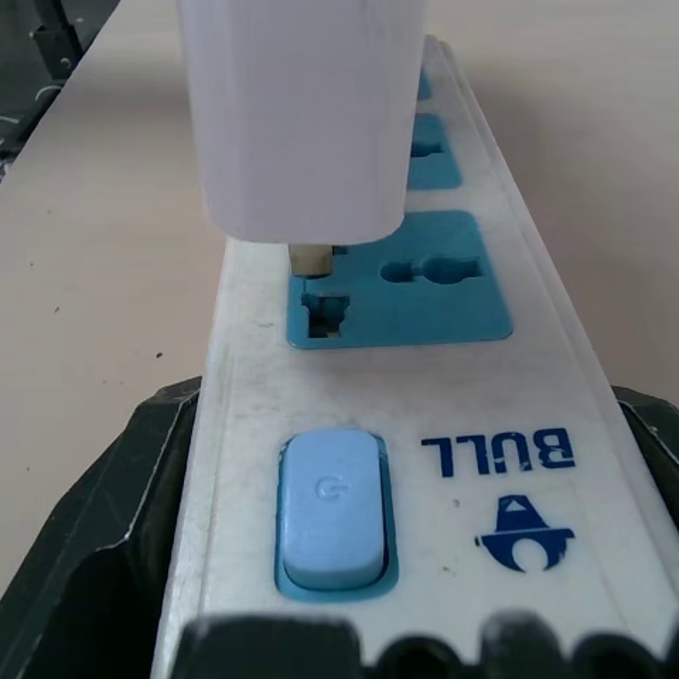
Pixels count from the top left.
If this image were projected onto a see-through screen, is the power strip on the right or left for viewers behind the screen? left
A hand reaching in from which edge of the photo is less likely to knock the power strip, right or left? left
